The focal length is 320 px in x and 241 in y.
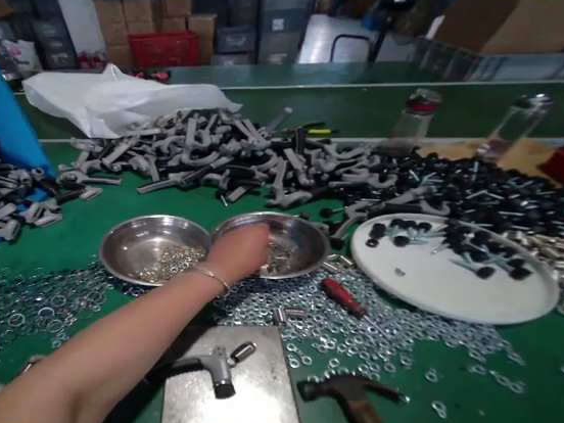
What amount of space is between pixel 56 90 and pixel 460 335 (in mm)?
1247

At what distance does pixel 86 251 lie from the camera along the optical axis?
516 millimetres

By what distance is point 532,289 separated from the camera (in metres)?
0.59

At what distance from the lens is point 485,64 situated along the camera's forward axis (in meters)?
1.51

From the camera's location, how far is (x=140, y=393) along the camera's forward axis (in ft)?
1.05

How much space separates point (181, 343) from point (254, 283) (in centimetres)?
16.3

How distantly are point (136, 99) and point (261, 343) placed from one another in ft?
2.87

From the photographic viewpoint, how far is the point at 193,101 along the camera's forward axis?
999mm

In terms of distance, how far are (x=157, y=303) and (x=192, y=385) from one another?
17.0 cm

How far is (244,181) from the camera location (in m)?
0.73

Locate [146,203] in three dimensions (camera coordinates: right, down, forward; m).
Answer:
(-0.300, -0.026, 0.666)

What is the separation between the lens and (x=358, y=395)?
1.232ft

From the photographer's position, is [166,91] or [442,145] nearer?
[166,91]

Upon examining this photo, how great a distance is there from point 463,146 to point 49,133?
4.478 feet

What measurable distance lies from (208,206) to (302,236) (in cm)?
24.4

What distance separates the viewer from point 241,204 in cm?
72.2

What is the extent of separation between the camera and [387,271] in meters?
0.57

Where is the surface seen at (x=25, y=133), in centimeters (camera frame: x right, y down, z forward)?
(-51.8, -22.1, 55.0)

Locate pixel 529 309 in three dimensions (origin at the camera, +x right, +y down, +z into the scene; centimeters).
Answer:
(33.3, 18.8, 55.9)
